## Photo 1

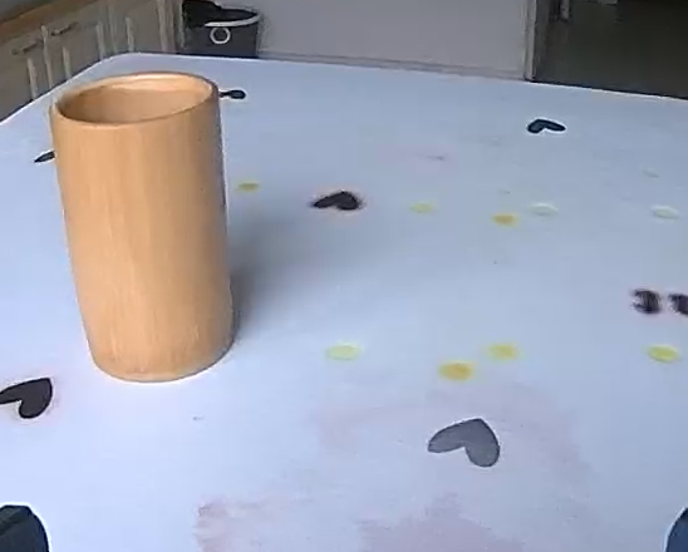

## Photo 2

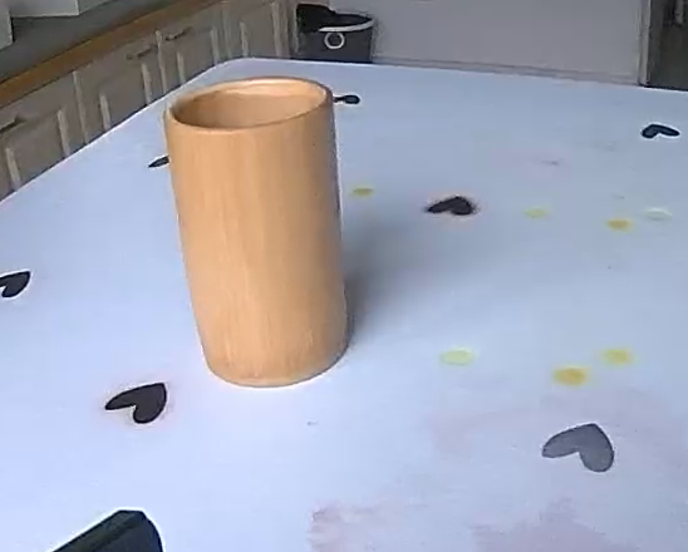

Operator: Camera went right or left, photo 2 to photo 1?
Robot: right
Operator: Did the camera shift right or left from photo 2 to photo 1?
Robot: right
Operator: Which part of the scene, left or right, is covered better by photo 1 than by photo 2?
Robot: right
